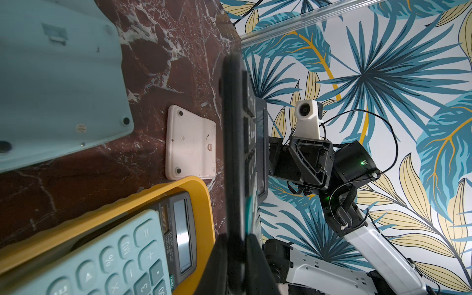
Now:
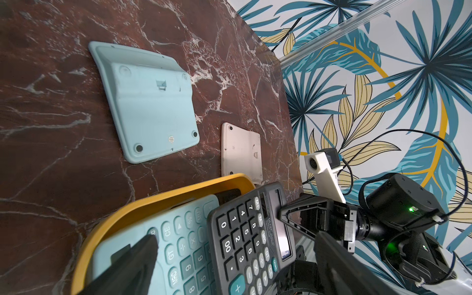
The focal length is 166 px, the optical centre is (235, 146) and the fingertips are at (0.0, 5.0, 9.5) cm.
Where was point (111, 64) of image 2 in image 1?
out of view
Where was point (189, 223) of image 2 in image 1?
[107, 265]
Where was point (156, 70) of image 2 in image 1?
[42, 3]
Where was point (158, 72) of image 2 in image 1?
[48, 8]
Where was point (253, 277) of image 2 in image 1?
out of view
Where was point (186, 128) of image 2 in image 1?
[110, 112]
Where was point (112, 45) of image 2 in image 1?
out of view
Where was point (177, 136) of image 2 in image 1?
[92, 124]
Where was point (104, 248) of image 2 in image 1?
out of view
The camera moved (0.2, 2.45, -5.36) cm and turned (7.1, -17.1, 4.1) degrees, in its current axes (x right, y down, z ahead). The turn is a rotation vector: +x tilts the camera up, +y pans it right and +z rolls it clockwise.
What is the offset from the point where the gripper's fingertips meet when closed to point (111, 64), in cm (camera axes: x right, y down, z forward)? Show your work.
Match in image 1: out of view, so can't triangulate
Depth: about 18.1 cm
Right of the camera: about -13.6 cm
Down from the camera: about -8.5 cm
Offset = (right, down, depth) - fingertips = (-13.6, -8.5, 18.1) - (0.0, 5.0, 9.5) = (-13.6, -13.5, 8.6) cm
Is that point where the fingertips would close? no
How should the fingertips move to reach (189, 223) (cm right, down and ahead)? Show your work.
Match in image 1: (107, 265)
Lens distortion: small
With the camera's turn undone = (107, 265) rotated by (-7.1, 17.1, -4.1) degrees = (173, 283)
Disparity in y = 283 - 223 = 60 px
Pixels from centre = 283 - 146 = 137 px
Depth = (focal length * move down - pixels from centre * move ahead) / disparity = (166 * 2.45 - 137 * (-5.36)) / 60 = (406.7 - (-734.32)) / 60 = 1141.02 / 60 = 19.0 cm
Right of the camera: about -5.3 cm
Down from the camera: about 8.2 cm
Offset = (right, down, depth) - fingertips = (-5.3, 8.2, 19.0) - (0.0, 5.0, 9.5) = (-5.3, 3.2, 9.5) cm
Is that point where the fingertips would close? no
